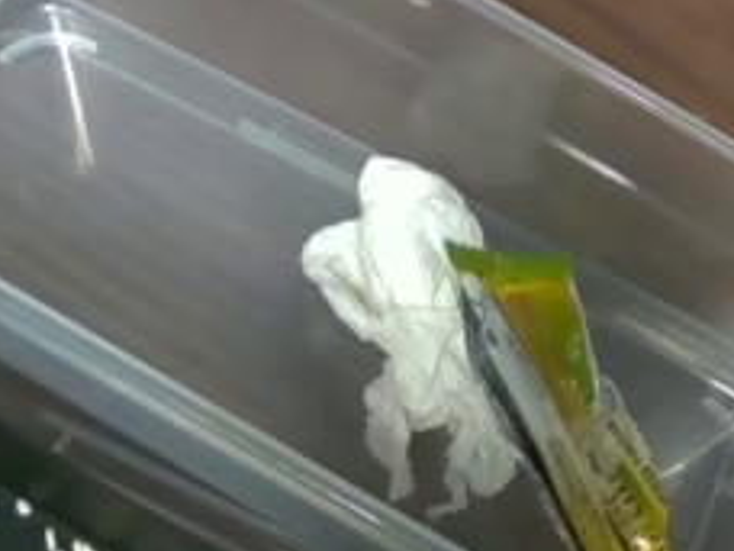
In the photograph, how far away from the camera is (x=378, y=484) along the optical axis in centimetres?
31.9

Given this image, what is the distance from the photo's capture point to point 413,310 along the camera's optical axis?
0.997ft

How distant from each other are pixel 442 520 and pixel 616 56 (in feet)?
0.672

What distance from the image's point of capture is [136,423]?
0.280 m

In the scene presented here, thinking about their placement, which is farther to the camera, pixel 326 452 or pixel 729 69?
pixel 729 69

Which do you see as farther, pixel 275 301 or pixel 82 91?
pixel 82 91

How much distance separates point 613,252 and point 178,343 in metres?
0.141

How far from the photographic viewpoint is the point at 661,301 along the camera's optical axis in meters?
0.346

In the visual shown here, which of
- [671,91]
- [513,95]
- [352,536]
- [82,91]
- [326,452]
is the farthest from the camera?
[671,91]

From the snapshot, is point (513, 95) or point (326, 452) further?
point (326, 452)

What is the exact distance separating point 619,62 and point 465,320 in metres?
0.161

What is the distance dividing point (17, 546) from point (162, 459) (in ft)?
0.151

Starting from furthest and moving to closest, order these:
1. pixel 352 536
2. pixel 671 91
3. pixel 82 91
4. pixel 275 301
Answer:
pixel 671 91
pixel 82 91
pixel 275 301
pixel 352 536

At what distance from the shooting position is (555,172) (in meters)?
0.314

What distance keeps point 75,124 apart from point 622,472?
0.700 ft

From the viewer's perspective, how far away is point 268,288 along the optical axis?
0.348m

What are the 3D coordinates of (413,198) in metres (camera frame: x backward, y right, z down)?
(-0.314, 0.015, -0.022)

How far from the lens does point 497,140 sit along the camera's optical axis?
0.317 meters

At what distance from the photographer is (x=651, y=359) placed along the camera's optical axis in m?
0.348

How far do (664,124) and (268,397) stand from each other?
145 mm

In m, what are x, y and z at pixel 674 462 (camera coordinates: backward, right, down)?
(-0.332, 0.101, 0.061)

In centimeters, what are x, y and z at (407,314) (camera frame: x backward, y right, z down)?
(-30.5, 1.2, 1.2)

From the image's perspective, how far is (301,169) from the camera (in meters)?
0.370
